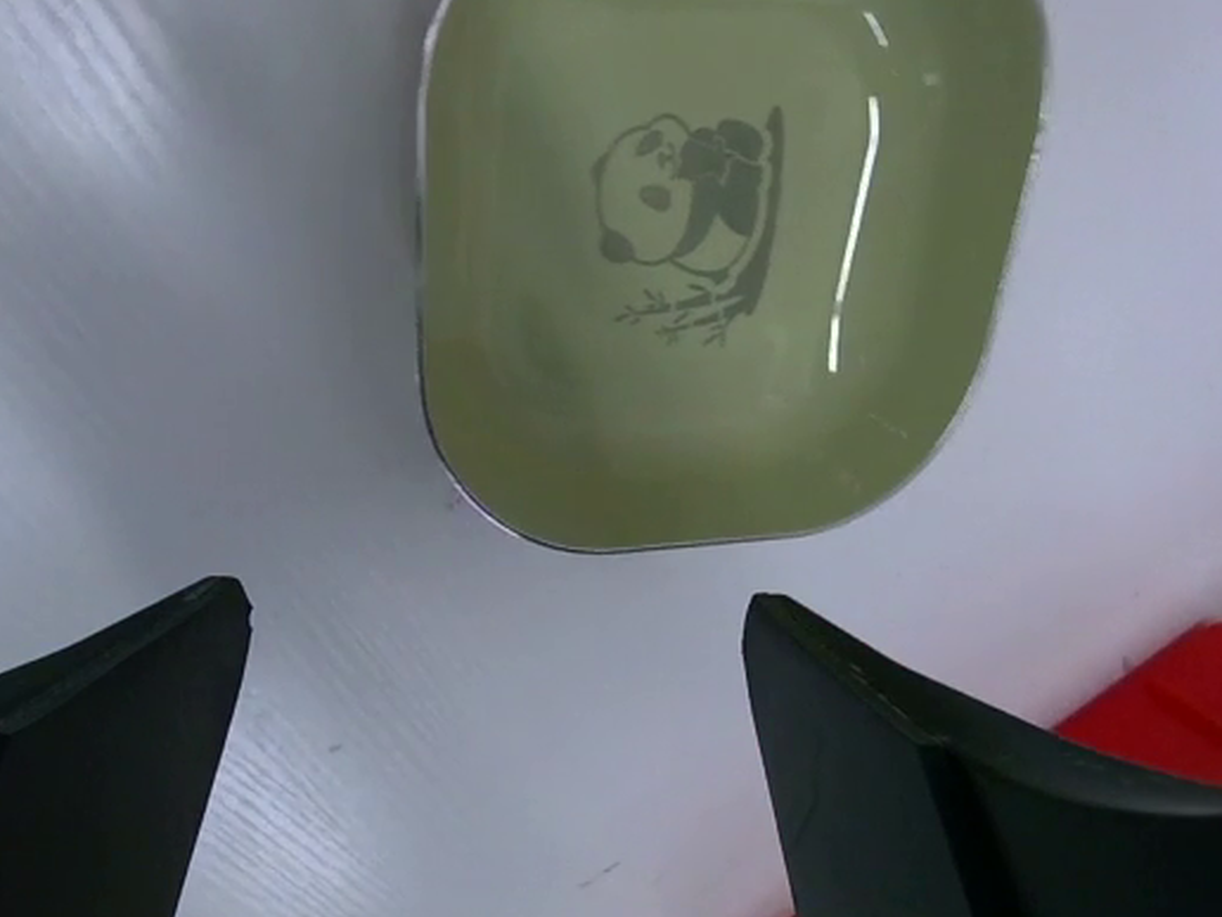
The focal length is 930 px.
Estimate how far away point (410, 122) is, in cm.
20.5
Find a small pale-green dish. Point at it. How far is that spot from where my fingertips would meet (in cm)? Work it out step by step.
Where the fingertips would meet: at (490, 603), depth: about 14.9 cm
Small pale-green dish: at (725, 159), depth: about 22.2 cm
Ahead = object depth - fingertip depth = 22.2 - 14.9 = 7.3 cm
Right of the fingertips: about 5.3 cm
Down from the fingertips: about -9.8 cm
Distance = sqrt(ahead^2 + right^2 + down^2) = sqrt(7.3^2 + 5.3^2 + (-9.8)^2) = 13.3 cm
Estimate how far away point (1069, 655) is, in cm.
34.0
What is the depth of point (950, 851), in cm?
7.7
